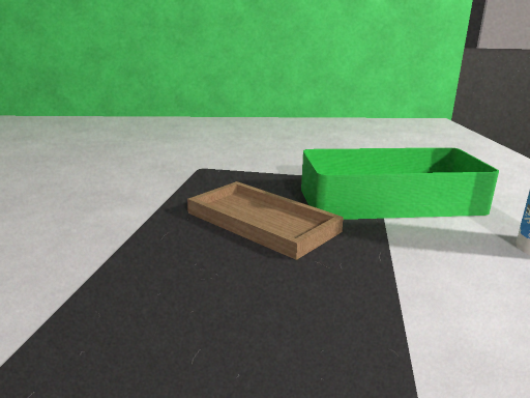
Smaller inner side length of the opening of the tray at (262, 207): 6.4 cm
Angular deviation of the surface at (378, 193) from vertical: 0 deg
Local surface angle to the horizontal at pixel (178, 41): 90 deg
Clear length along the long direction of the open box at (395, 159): 20.1 cm
